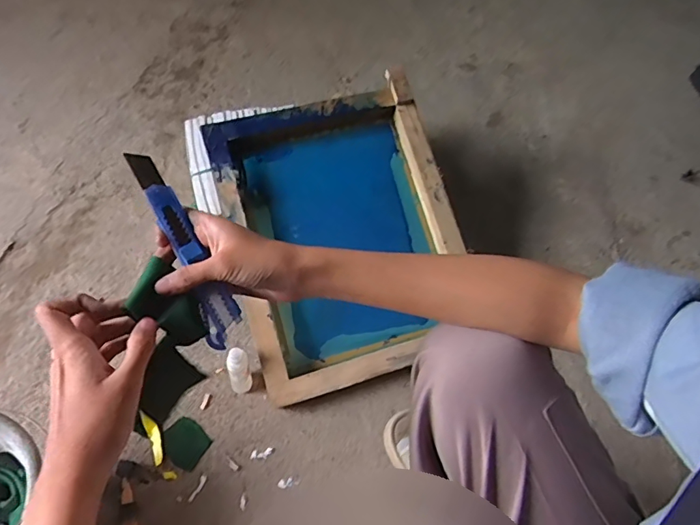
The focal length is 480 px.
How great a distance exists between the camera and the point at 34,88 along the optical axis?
1202mm

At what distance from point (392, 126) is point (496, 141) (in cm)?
45.9

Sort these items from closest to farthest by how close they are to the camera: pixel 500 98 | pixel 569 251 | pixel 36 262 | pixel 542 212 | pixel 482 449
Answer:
pixel 482 449, pixel 36 262, pixel 569 251, pixel 542 212, pixel 500 98

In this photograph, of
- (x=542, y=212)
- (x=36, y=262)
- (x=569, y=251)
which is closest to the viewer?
(x=36, y=262)

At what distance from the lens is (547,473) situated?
0.346 m

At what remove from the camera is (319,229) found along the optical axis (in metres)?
0.872

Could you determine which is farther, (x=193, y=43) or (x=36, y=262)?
(x=193, y=43)

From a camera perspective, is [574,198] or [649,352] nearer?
[649,352]

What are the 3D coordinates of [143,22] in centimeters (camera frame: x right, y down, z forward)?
(-60.4, -70.4, 140.8)

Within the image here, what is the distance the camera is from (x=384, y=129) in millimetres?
869

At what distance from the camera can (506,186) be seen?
3.795 ft

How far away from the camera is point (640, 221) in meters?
1.088

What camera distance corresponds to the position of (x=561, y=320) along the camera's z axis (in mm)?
343

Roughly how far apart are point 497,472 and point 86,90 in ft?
4.246

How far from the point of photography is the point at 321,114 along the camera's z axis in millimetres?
820

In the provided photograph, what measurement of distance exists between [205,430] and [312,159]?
48.1 centimetres

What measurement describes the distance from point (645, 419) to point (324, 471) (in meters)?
0.483

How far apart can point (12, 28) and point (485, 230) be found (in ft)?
4.681

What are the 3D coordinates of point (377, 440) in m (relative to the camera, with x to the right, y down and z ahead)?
(0.041, 0.268, 0.722)

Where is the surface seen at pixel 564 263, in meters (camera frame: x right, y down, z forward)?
(0.445, 0.002, 0.996)

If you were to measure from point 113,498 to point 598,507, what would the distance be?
0.607 metres

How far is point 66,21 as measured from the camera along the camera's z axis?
1.399 meters

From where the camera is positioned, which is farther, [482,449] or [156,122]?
[156,122]
